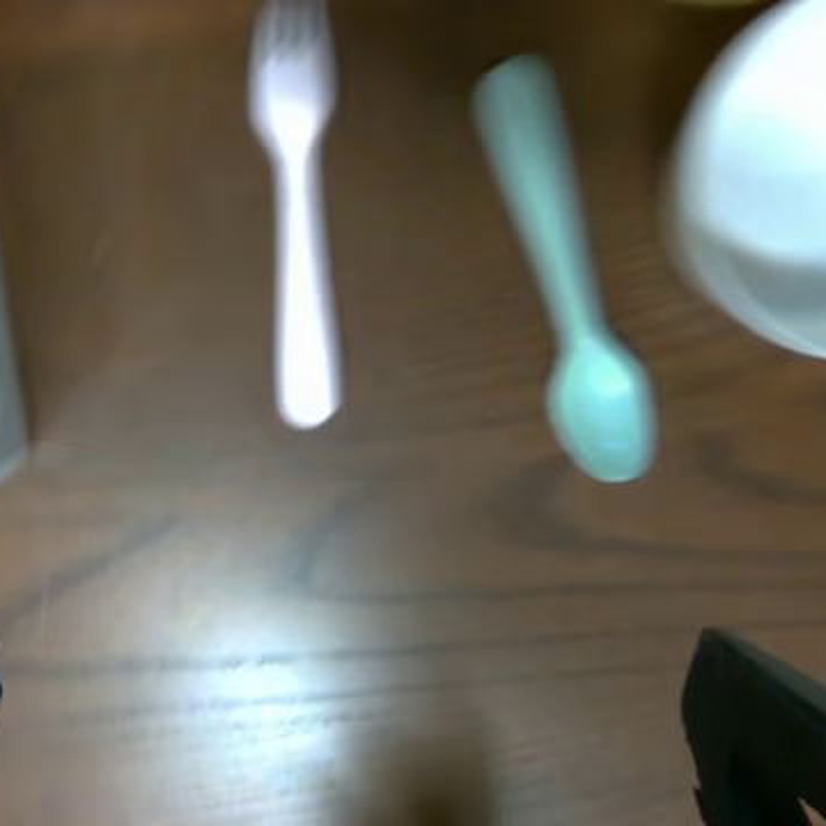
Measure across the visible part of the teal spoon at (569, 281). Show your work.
Actual span ≈ 16.1 cm
Opposite edges: (515, 58), (618, 479)
Apparent span = √((618 − 515)² + (479 − 58)²) = 433 px
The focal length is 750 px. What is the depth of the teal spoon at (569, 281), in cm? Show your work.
Depth = focal length × actual span ÷ apparent span = 750 × 16.1 ÷ 433 = 27.9 cm
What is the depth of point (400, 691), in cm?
30.8
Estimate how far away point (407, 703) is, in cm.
30.9
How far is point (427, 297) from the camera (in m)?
0.287
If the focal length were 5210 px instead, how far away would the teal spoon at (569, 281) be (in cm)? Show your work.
Depth = focal length × actual span ÷ apparent span = 5210 × 16.1 ÷ 433 = 193.7 cm
